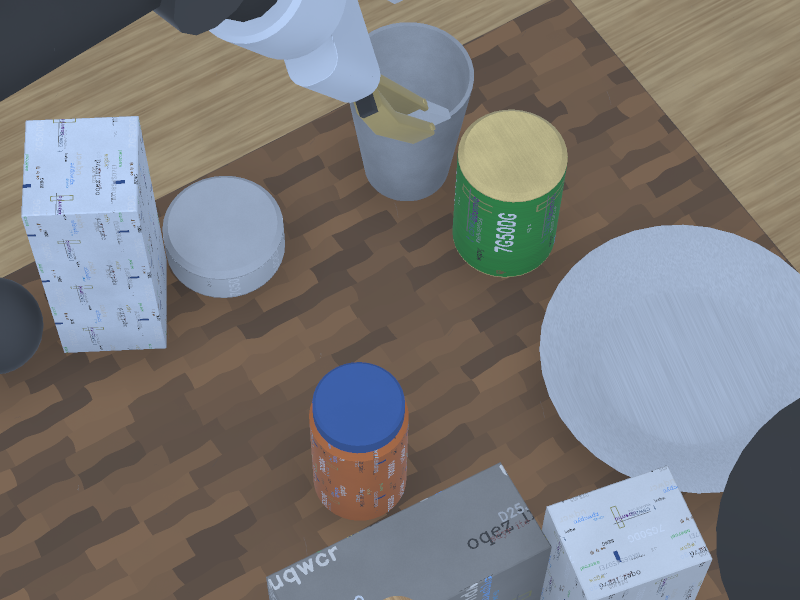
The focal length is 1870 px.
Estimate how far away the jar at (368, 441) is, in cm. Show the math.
Physical size: about 6.0 cm
Edges: (311, 441), (407, 441)
Size in the image = 407 - 311 = 96 px
Distance from the camera = focal length * physical size / size in the image = 1870 * 6.0 / 96 = 116.9 cm
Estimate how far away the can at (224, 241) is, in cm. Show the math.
Physical size: about 8.8 cm
Edges: (224, 176), (224, 297)
Size in the image = 297 - 176 = 121 px
Distance from the camera = focal length * physical size / size in the image = 1870 * 8.8 / 121 = 136.0 cm
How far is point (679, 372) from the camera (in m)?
1.297
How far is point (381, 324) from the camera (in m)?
1.317
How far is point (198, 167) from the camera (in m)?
2.134
